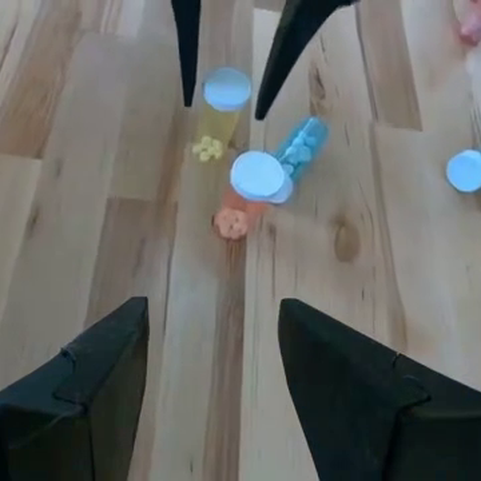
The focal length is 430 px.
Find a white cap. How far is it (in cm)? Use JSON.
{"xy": [227, 82], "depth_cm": 23.5}
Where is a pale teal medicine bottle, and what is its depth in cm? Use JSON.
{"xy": [477, 167], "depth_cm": 28.6}
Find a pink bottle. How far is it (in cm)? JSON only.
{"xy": [474, 32], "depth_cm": 36.4}
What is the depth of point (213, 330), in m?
0.244
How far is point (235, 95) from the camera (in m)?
0.233
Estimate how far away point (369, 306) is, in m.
0.261
